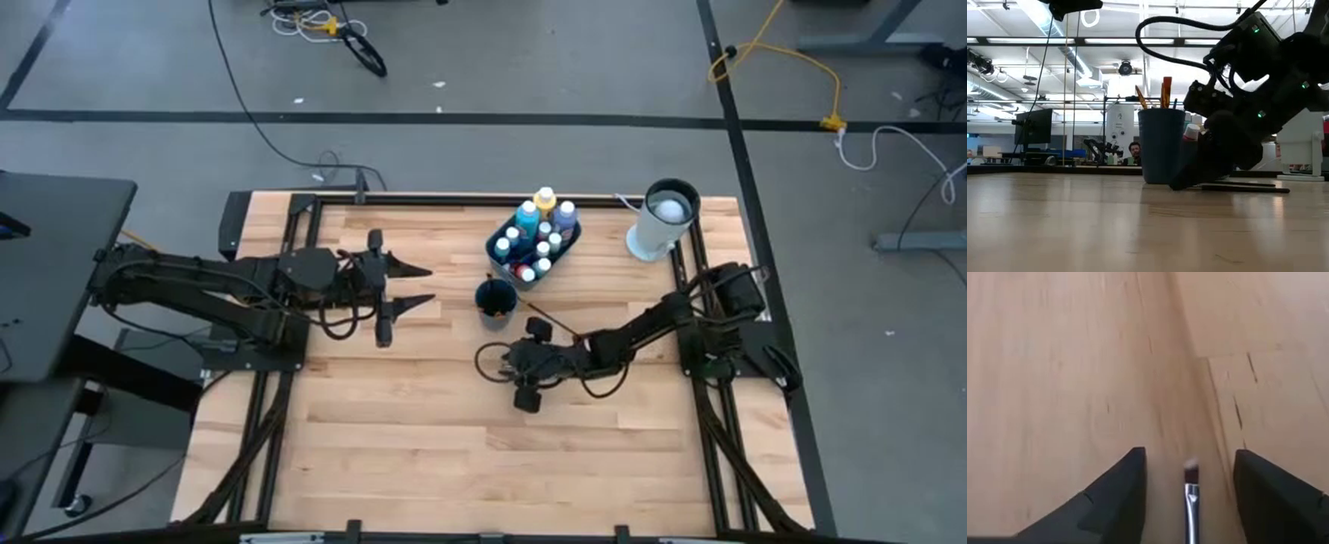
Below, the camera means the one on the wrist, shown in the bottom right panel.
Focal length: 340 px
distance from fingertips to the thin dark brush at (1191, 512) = 1.2 cm
